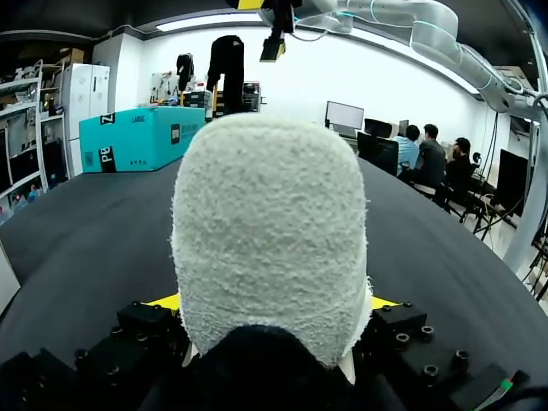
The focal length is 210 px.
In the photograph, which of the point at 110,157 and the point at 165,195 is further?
the point at 110,157

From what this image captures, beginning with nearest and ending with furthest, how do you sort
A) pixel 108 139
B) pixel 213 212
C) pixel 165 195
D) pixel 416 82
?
pixel 213 212 → pixel 165 195 → pixel 108 139 → pixel 416 82

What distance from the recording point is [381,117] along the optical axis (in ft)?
9.795

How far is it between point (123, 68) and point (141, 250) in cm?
383.9

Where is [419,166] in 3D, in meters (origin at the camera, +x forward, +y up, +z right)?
(2.179, 0.509, 1.832)

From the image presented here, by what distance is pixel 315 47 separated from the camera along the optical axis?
2.592 metres

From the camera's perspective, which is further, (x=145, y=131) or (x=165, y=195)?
(x=145, y=131)

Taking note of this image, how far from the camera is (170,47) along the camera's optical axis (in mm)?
2535

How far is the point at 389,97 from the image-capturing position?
2.848m

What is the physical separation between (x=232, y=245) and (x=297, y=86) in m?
3.353

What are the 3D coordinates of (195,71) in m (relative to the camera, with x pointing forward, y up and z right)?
(2.730, 2.164, -1.250)

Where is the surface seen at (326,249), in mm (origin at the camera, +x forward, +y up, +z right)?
(50, -11, 13)

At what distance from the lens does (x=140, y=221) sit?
0.770ft

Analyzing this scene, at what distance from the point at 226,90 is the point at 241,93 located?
17.5 centimetres

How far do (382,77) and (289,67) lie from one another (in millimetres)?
1572

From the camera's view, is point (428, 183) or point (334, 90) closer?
point (428, 183)

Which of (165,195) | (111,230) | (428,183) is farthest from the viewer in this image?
(428,183)

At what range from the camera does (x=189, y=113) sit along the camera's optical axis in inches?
23.62

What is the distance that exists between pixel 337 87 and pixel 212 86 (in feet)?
6.479

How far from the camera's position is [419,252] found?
221mm

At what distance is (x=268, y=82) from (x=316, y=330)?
3355 millimetres

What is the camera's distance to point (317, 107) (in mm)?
2961

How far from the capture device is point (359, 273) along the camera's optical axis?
0.056 m
